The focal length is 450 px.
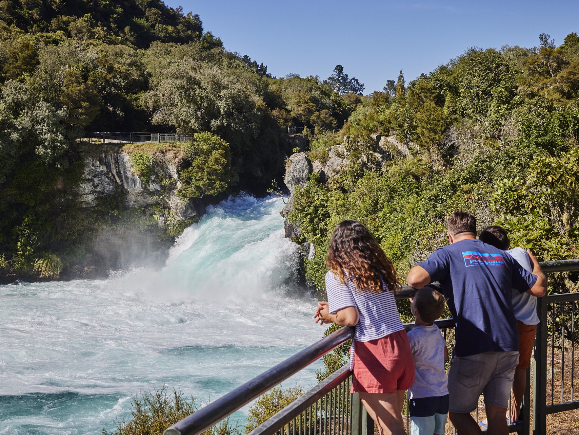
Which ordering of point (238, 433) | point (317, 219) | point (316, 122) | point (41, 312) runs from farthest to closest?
point (316, 122) > point (317, 219) > point (41, 312) > point (238, 433)

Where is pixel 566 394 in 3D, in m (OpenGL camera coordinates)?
(3.27, -2.08, -5.35)

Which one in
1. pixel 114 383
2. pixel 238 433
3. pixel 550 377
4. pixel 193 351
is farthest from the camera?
pixel 193 351

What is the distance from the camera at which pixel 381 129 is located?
85.0ft

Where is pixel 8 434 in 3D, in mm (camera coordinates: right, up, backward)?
(-5976, -4594, -9474)

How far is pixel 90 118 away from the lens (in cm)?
2729

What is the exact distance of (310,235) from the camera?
2327 cm

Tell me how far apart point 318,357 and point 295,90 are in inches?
1956

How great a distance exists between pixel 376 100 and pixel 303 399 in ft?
112

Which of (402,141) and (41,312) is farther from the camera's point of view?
(402,141)

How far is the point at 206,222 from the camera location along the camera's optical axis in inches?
1092

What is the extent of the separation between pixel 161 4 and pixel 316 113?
33.9 m

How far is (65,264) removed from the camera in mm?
26538

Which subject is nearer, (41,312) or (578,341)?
(578,341)

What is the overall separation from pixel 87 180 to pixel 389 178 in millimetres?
17537

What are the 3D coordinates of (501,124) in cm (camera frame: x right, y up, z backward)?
(971, 426, -2074)

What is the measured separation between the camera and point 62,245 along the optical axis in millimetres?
26877

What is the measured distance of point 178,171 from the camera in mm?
26708

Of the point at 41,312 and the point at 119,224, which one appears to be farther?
the point at 119,224

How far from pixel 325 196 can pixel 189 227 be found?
9122 mm

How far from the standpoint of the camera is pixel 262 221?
92.0 feet

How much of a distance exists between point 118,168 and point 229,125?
26.6ft

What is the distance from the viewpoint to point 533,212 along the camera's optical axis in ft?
29.7
